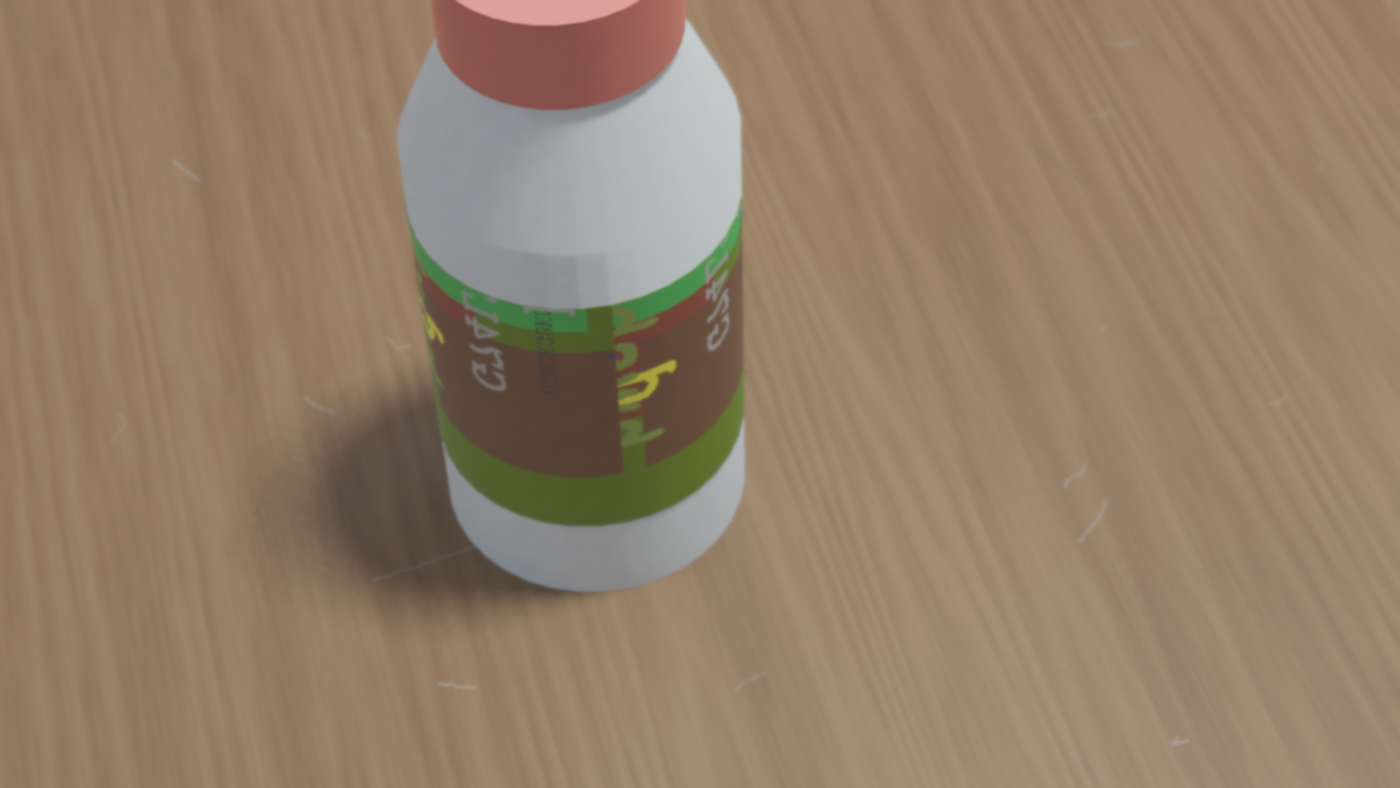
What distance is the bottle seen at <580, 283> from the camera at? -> Estimated at 31.0cm.
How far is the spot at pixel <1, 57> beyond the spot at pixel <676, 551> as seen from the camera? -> The spot at pixel <1, 57> is 7.6cm farther back.
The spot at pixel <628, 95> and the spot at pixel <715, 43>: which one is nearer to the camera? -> That's the spot at pixel <628, 95>.
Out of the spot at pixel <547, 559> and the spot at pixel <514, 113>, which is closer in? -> Closer: the spot at pixel <514, 113>
